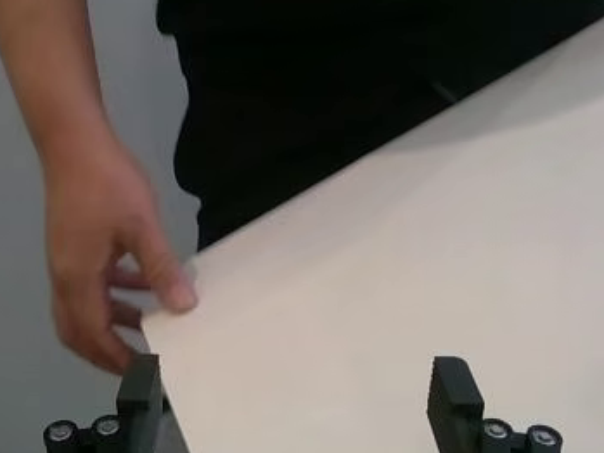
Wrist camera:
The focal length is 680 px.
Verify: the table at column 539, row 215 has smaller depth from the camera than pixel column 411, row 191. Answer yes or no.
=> yes
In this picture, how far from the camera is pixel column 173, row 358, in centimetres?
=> It's roughly 37.0 cm from the lens.
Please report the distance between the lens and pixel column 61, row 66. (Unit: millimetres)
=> I'd say 375 mm.
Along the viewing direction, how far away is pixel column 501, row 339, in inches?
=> I'd estimate 11.1 in.
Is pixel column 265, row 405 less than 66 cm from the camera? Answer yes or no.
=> yes
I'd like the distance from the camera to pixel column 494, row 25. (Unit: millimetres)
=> The depth is 494 mm.
